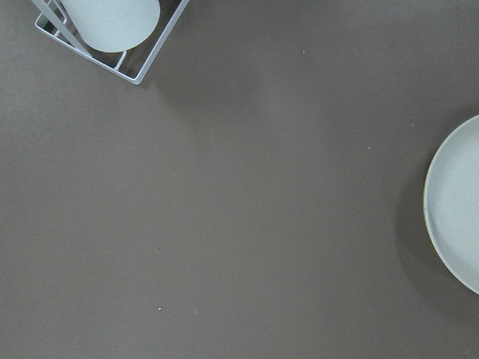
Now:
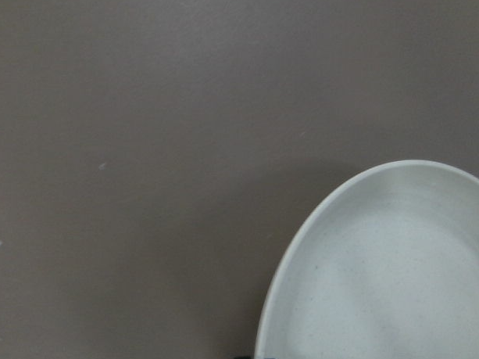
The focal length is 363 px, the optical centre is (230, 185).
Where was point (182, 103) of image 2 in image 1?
[449, 103]
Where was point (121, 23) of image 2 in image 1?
[428, 62]
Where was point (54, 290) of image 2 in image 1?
[379, 170]
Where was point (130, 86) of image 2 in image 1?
[426, 91]
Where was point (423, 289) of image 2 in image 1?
out of view
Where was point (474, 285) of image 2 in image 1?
out of view
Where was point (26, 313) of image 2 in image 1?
[367, 176]
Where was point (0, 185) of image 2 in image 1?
[367, 124]
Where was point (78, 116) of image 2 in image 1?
[402, 101]
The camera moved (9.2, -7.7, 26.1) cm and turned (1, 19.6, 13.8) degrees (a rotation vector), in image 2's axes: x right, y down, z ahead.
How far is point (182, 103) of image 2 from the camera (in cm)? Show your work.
Match in image 1: (449, 103)
Lens distortion: small
Corrected for the turn = (449, 103) rotated by (-1, -19.6, -13.8) degrees = (283, 89)
Shift in x = 283 − 182 = 101 px
Pixels from centre = 283 − 230 = 53 px
Depth = (focal length × move right − pixels from centre × move ahead) / shift = (363 × 9.2 − 53 × 26.1) / 101 = (3339.6 − 1383.3) / 101 = 1956.3 / 101 = 19.4 cm
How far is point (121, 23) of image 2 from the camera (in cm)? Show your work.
Match in image 1: (428, 62)
Lens distortion: small
Corrected for the turn = (428, 62) rotated by (-1, -19.6, -13.8) degrees = (259, 56)
Shift in x = 259 − 121 = 138 px
Pixels from centre = 259 − 230 = 29 px
Depth = (focal length × move right − pixels from centre × move ahead) / shift = (363 × 9.2 − 29 × 26.1) / 138 = (3339.6 − 756.9) / 138 = 2582.7 / 138 = 18.7 cm
